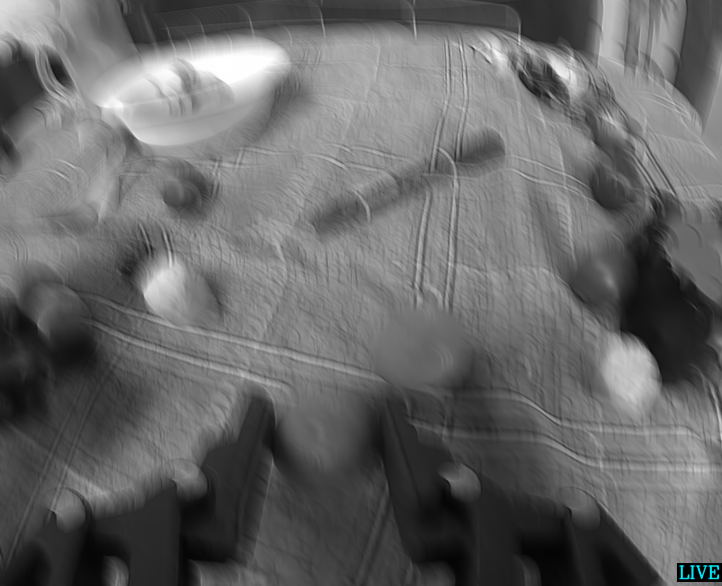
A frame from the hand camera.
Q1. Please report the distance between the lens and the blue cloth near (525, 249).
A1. 7.4 inches.

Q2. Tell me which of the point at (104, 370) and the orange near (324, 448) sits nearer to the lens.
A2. The orange near (324, 448).

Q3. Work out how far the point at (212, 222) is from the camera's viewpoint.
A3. 8.9 inches.

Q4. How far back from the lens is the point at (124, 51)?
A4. 12.4 inches.

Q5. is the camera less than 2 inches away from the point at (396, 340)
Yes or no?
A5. No.

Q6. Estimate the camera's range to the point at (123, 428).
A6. 5.9 inches.

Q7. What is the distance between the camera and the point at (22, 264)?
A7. 9.0 inches.

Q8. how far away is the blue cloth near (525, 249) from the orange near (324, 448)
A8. 5.5 inches.

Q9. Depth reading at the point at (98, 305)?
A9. 7.6 inches.

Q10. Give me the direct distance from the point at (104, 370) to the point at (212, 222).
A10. 4.2 inches.

